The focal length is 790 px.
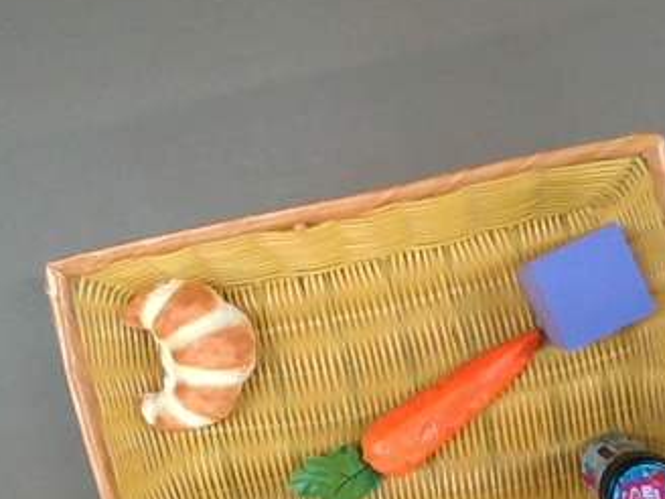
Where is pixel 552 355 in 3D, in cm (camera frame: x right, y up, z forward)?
(15.1, -7.3, 52.5)

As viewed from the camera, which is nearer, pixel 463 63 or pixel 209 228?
pixel 209 228

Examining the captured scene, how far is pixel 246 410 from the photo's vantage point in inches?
21.68

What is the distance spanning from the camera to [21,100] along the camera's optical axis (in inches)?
23.01

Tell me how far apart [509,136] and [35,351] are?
36.7 centimetres

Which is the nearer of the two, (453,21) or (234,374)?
(234,374)

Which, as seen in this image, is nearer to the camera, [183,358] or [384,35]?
[183,358]

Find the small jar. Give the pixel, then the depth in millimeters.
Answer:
(633, 489), 436 millimeters

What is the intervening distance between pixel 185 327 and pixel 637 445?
0.999 feet

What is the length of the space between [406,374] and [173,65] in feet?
0.881

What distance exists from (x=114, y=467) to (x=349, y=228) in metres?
0.217

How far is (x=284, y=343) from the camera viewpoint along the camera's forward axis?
1.808ft

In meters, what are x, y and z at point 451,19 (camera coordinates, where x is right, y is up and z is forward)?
(0.083, 0.158, 0.556)

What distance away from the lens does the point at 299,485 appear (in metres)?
0.535

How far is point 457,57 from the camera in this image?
0.554 m

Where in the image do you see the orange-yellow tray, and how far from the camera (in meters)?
(98, 449), 0.504 meters

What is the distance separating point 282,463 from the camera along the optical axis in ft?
1.792

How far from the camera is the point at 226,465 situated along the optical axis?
1.806ft

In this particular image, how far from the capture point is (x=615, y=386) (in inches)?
20.53
